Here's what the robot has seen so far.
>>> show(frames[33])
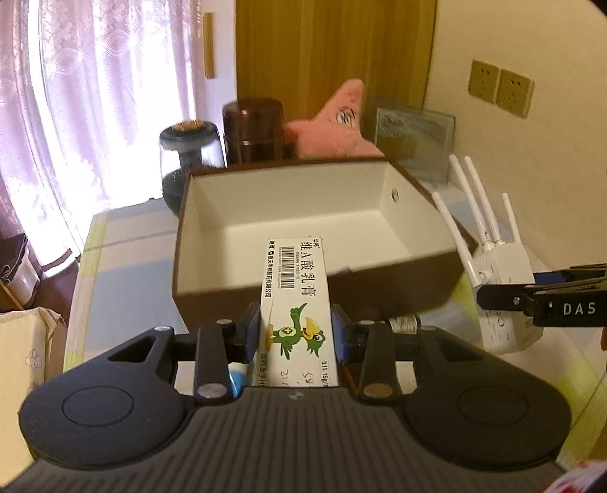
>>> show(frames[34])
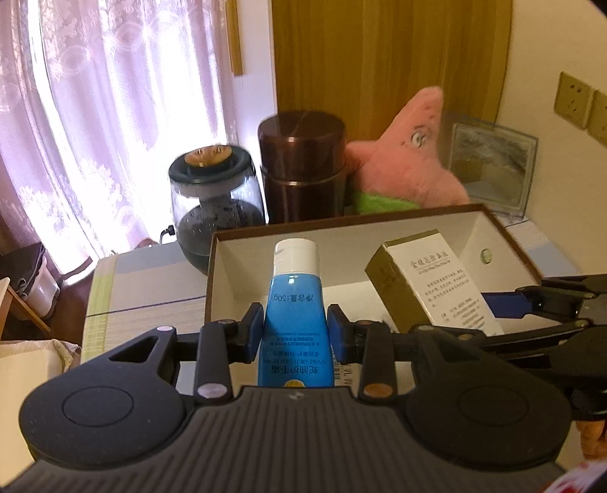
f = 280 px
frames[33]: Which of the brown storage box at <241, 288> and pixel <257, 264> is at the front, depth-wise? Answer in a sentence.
That would be the brown storage box at <241, 288>.
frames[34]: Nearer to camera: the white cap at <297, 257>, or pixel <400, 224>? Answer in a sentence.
The white cap at <297, 257> sits closer.
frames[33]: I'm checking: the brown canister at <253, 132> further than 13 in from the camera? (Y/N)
Y
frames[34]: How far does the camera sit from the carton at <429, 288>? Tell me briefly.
Looks like 6.5 in.
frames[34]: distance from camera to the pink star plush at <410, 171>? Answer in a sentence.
That's 14.2 in.
